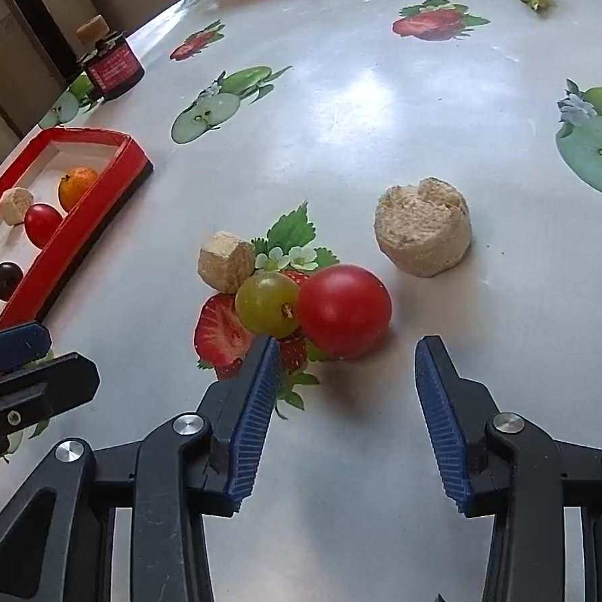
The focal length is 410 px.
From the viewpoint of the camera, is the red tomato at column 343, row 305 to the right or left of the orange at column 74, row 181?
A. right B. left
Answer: A
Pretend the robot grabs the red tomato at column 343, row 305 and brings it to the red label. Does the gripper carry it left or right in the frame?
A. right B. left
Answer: B
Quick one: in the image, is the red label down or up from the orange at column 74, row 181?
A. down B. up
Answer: B
